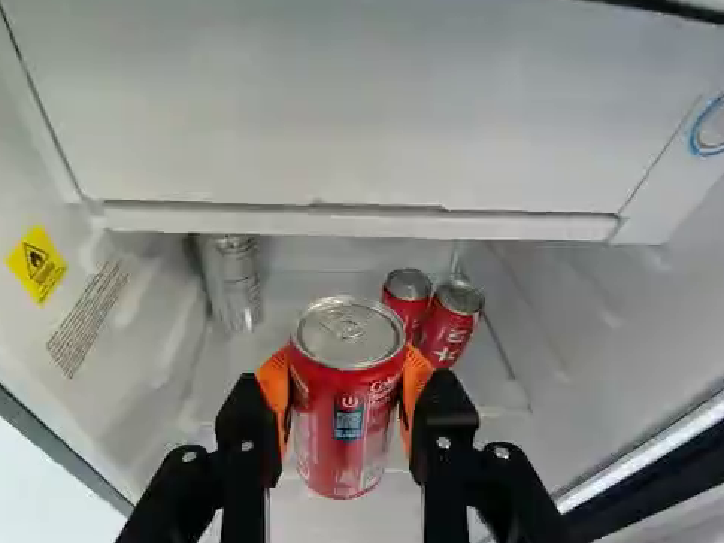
What distance separates the surface at (444, 308) from the fridge shelf seen at (302, 278)? 0.250 m.
What distance separates the surface at (481, 21) from the surface at (8, 157)? 0.217 m.
What distance separates the surface at (61, 427) from the surface at (562, 102)? 0.328 m.
What distance separates the surface at (563, 537) from the surface at (187, 293)? 0.387 m.
Depth-wise, which is further back, the fridge shelf seen at (302, 278) or the surface at (8, 157)? The fridge shelf seen at (302, 278).
Is the surface at (562, 102) further back in the scene than the surface at (444, 308)? No.
Quick one: depth of the surface at (481, 21)? 0.163 m.
